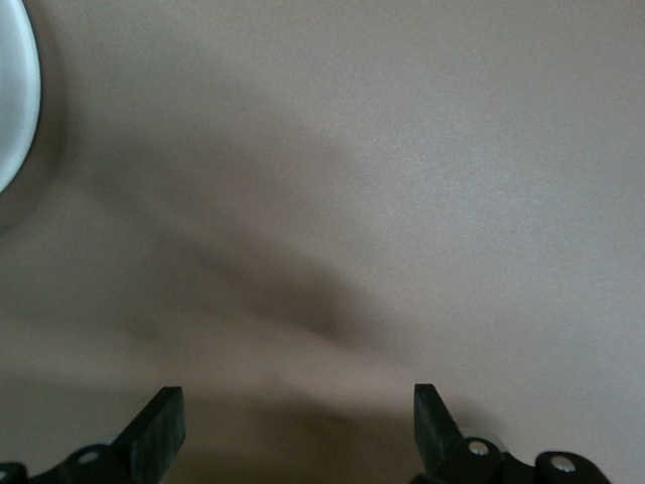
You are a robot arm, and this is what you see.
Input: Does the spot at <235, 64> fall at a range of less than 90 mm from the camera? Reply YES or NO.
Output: NO
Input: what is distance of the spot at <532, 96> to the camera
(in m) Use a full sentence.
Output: From the lens, the spot at <532, 96> is about 0.179 m away.
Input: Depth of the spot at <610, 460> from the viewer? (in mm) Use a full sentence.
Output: The camera is separated from the spot at <610, 460> by 227 mm.
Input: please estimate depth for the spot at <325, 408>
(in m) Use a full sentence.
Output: The spot at <325, 408> is at a depth of 0.215 m.
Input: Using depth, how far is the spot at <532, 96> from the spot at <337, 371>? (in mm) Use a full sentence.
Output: A straight line from the spot at <532, 96> to the spot at <337, 371> would be 166 mm long.
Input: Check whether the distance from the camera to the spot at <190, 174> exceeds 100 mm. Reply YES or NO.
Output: YES
